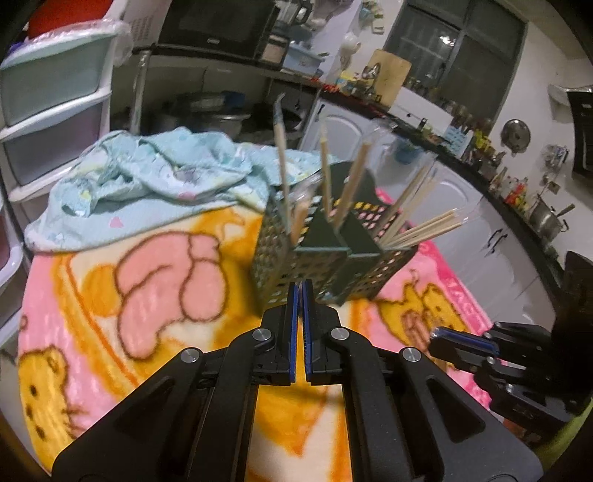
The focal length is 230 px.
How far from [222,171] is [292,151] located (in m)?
0.344

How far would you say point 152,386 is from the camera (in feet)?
0.160

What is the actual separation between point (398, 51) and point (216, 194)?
7.009 ft

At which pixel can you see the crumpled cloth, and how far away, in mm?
(148, 185), 286 mm

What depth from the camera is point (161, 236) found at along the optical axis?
26.7cm

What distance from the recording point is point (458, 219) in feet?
0.687

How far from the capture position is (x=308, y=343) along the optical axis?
2.92 inches

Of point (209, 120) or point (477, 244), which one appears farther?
point (477, 244)

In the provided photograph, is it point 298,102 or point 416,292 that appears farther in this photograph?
point 298,102

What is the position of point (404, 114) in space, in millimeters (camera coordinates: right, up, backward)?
(892, 995, -1535)

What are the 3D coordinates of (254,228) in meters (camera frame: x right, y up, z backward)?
(-0.063, 0.011, -0.342)

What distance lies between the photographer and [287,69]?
93.9cm

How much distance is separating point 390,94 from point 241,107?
1.271 m

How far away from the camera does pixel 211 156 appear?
364mm

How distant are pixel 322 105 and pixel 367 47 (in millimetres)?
847

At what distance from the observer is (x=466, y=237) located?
1.156 meters

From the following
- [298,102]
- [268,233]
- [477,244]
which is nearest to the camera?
[268,233]

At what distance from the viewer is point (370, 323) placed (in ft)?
0.922
